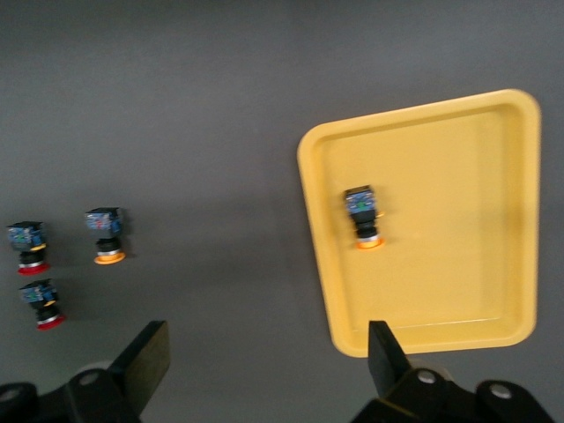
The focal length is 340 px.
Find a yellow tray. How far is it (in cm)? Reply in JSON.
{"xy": [318, 221], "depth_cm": 43.3}
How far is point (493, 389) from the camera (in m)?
0.098
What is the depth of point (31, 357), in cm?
62.3
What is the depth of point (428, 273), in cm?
46.7
